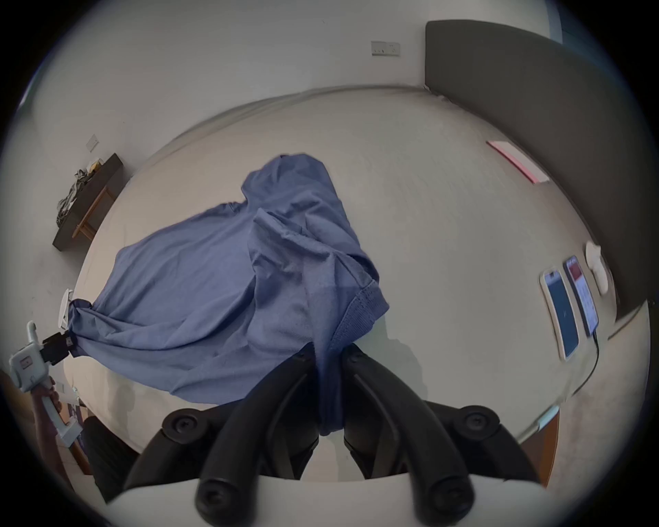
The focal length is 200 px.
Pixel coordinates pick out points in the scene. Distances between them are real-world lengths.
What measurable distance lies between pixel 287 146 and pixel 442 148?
39.8 cm

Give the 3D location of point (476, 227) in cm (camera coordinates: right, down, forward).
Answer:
(23.9, -5.9, 25.6)

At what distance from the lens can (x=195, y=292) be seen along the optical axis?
250mm

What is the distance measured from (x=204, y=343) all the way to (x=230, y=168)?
16.83 inches

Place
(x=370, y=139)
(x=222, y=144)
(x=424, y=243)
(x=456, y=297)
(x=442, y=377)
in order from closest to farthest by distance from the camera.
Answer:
(x=442, y=377) → (x=456, y=297) → (x=424, y=243) → (x=370, y=139) → (x=222, y=144)

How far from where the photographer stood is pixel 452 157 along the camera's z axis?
0.357m

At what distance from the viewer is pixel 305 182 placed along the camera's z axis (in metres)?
0.325

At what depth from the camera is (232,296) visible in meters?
0.232

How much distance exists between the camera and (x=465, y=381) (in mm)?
160

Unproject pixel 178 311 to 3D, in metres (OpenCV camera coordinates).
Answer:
(-0.230, 0.073, 0.235)

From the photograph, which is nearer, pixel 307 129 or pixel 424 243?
pixel 424 243

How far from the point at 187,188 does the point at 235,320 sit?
44.7 cm

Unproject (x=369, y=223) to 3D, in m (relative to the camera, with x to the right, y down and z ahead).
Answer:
(0.059, -0.059, 0.280)

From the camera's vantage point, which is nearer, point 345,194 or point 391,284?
point 391,284

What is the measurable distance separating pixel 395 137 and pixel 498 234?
34.5cm

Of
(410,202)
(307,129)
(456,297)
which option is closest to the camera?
(456,297)

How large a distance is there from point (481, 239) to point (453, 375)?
20.6cm

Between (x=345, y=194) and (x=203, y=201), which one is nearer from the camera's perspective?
(x=345, y=194)

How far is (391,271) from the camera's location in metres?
0.239

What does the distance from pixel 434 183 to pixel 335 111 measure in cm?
49.5

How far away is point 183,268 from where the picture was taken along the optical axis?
279 millimetres

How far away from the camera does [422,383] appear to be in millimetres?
169

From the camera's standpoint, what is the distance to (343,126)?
474 mm
